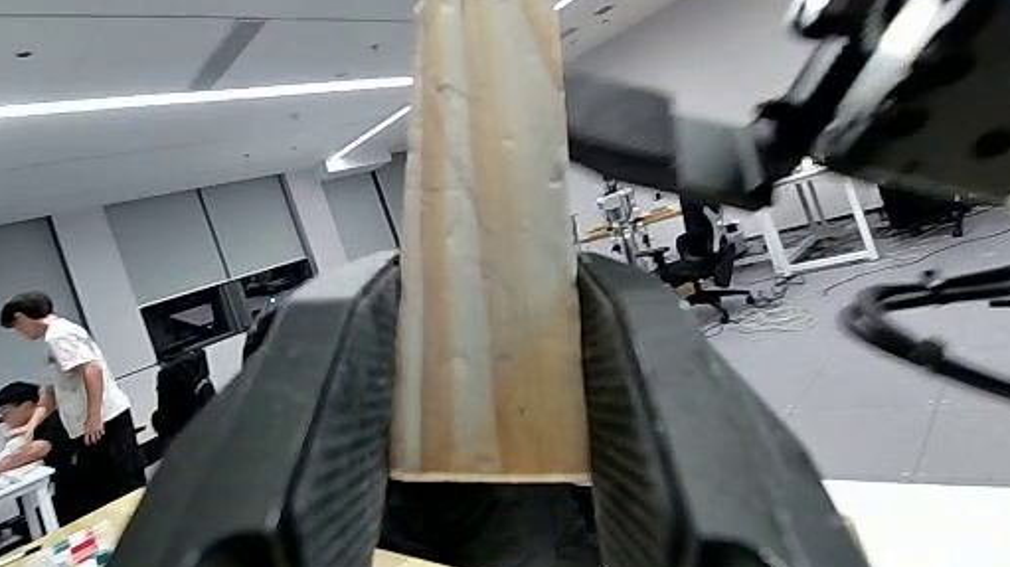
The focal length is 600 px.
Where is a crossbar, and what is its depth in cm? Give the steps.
Pixel: (485, 70)
Opposite edges: (410, 141), (568, 141)
Size in pixels = 568 - 410 = 158 px
Actual size ~ 2.6 cm
Depth = focal length * actual size / size in pixels = 600 * 2.6 / 158 = 9.9 cm
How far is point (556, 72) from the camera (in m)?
0.100
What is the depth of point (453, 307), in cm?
8.8
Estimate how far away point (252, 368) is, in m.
0.066
